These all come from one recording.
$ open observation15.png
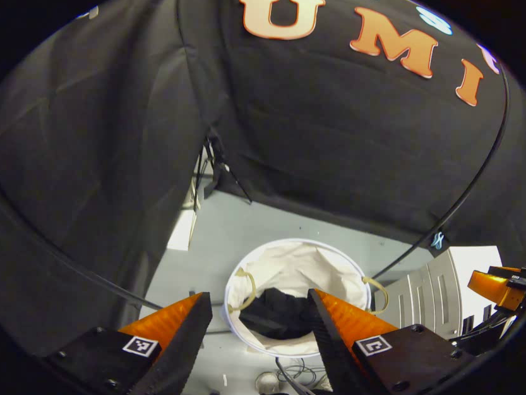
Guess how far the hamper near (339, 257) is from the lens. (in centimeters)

54.3

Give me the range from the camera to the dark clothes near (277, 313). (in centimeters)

71.1

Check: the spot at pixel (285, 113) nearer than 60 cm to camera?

no

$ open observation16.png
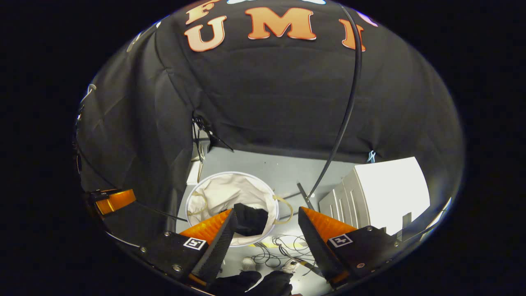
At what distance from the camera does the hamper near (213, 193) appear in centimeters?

61.5

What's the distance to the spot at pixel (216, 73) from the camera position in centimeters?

70.5

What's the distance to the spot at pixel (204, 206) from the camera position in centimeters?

52.2

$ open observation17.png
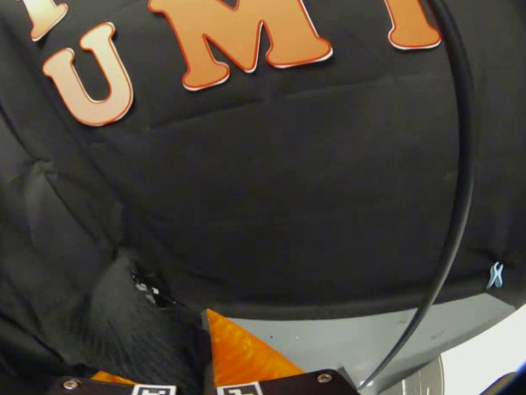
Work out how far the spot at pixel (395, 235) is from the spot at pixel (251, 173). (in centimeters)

53.7

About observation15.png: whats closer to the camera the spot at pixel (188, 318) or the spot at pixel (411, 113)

spot at pixel (188, 318)

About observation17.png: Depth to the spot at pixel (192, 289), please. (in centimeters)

117.6

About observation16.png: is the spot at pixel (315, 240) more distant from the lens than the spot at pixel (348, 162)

no

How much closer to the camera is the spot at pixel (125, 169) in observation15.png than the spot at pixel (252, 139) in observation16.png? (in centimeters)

58.2

